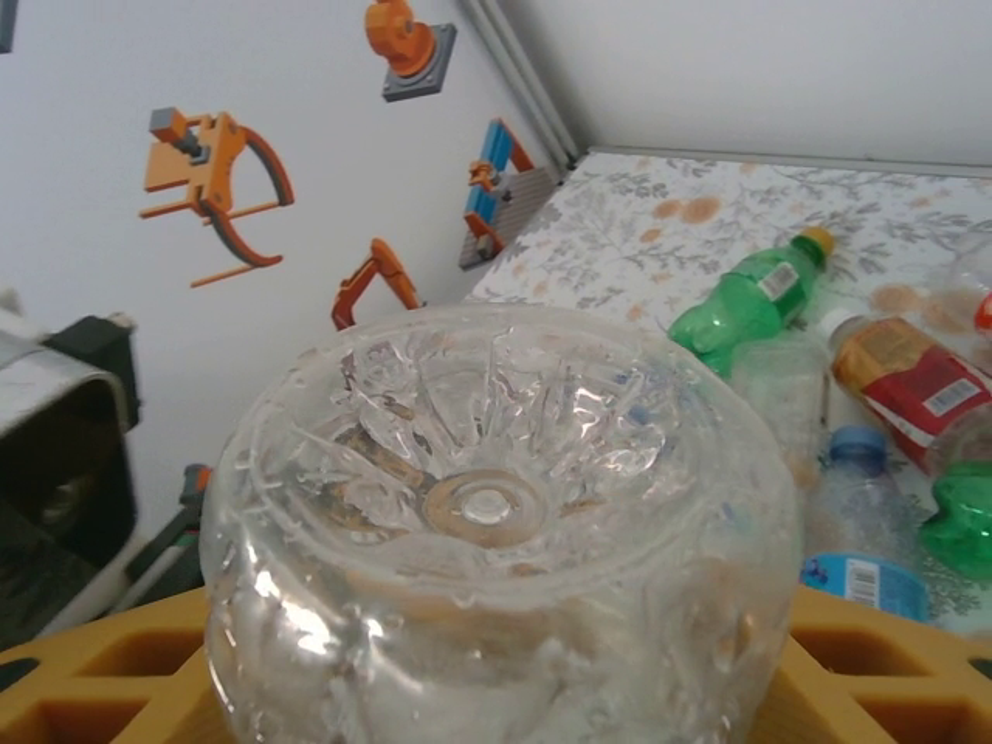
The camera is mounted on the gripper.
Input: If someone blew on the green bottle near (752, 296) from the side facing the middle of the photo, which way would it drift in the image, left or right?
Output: Right.
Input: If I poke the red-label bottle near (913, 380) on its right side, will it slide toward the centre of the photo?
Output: Yes.
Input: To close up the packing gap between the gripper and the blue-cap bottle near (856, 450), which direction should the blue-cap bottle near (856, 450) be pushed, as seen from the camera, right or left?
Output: Left.
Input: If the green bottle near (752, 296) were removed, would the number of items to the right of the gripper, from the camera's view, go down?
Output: Yes.
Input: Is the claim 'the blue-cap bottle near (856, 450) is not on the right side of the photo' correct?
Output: No.
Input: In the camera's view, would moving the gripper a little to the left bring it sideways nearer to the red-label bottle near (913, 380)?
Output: No.
